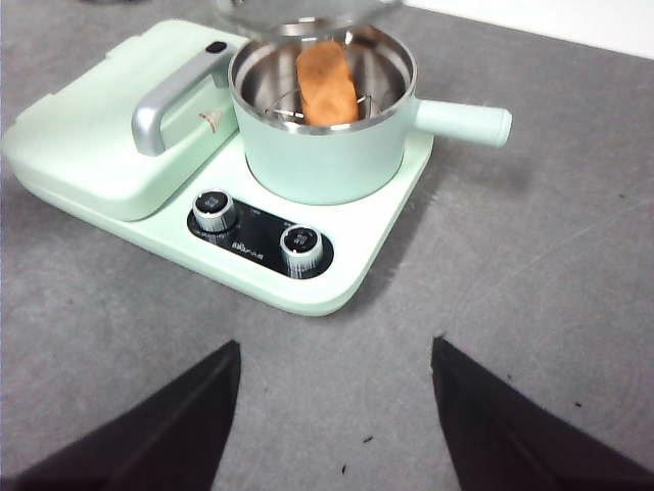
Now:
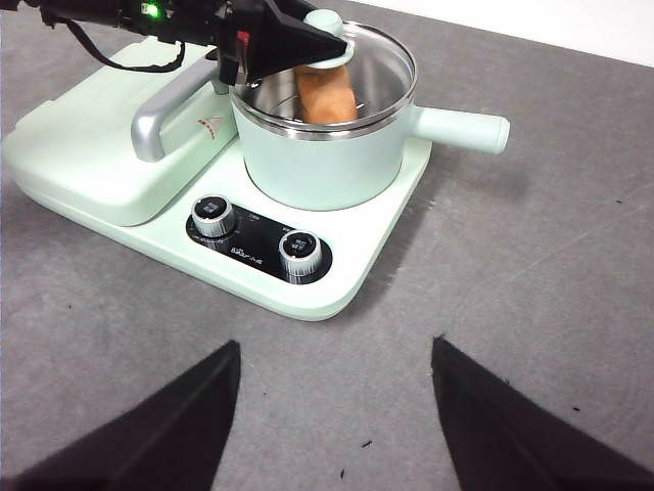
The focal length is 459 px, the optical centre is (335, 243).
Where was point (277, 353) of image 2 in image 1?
[278, 348]
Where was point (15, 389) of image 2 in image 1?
[17, 384]
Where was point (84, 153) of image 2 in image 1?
[84, 148]
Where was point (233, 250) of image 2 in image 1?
[234, 244]
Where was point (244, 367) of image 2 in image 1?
[246, 363]
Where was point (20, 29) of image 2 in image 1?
[21, 22]
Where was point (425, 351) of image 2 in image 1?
[426, 346]
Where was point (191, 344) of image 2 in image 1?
[192, 339]
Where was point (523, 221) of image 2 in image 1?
[525, 215]
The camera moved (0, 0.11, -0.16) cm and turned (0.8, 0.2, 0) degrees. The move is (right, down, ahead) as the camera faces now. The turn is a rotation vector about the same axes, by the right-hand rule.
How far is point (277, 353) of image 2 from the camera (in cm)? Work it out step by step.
Match in image 1: (278, 348)
Lens distortion: small
With the camera's turn undone = (278, 348) rotated by (-0.8, -0.2, 0) degrees = (276, 355)
Disparity in y = 355 - 353 = 2 px, too small to triangulate
Depth by eye: about 38.8 cm
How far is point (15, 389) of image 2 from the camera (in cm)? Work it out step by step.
Match in image 1: (17, 384)
Lens distortion: small
With the camera's turn undone = (17, 384) rotated by (-0.8, -0.2, 0) degrees = (13, 391)
Disparity in x = 13 - 15 = -2 px, too small to triangulate
Depth by eye: about 37.0 cm
